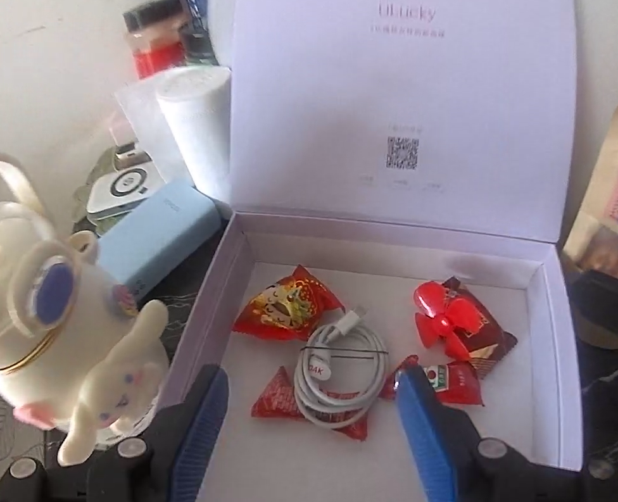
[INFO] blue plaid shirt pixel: not in this picture
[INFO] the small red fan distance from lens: 0.22 m
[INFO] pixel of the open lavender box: 561,367
